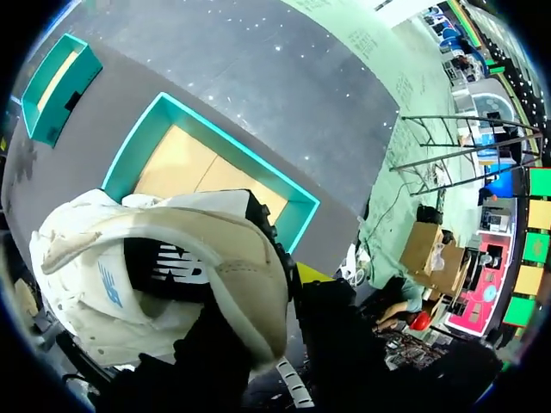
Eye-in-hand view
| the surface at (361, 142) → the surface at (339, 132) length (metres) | 0.3 |
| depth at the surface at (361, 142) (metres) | 1.5 |
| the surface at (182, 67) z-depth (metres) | 1.0 |
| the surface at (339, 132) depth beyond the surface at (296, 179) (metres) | 1.0 |
